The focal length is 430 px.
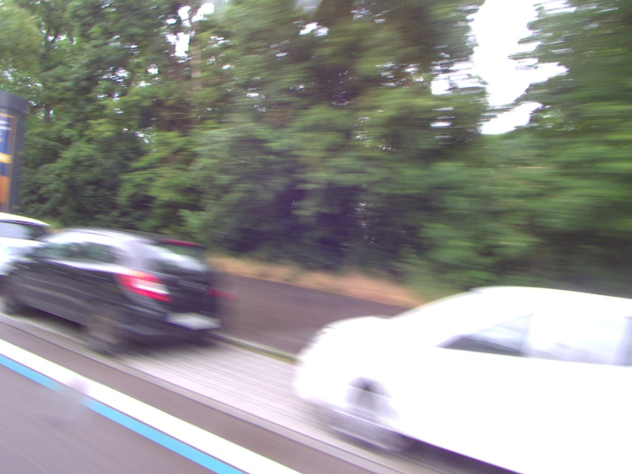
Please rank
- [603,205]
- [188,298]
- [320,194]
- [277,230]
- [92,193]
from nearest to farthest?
[188,298]
[603,205]
[320,194]
[277,230]
[92,193]

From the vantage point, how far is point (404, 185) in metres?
10.2

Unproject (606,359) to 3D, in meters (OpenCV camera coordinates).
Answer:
(1.90, 0.77, 2.73)

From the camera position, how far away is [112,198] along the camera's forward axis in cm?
1851

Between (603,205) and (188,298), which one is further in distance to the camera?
(603,205)

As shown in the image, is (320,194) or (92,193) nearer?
(320,194)

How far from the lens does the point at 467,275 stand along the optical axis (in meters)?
10.5

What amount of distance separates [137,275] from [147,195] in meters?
14.8

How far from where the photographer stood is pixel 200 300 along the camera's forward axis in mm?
5544

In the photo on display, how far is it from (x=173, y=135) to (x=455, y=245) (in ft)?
40.1

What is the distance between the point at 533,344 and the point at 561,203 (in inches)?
291

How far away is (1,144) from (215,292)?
1220 centimetres

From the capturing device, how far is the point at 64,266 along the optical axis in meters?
5.71

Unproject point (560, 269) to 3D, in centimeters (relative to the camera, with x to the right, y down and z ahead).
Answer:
(587, 75, 1014)

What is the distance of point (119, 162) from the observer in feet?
60.7

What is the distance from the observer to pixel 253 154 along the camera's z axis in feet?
37.7

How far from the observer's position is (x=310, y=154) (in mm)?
10151

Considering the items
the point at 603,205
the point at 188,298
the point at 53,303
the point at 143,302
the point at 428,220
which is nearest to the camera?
the point at 143,302

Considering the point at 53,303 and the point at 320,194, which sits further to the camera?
the point at 320,194

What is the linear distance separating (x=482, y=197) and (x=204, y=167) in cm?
755

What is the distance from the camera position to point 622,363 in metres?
2.73

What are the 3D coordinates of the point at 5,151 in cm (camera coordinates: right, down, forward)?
(-997, -264, 1395)

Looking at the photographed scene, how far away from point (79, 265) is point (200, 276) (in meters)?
1.55
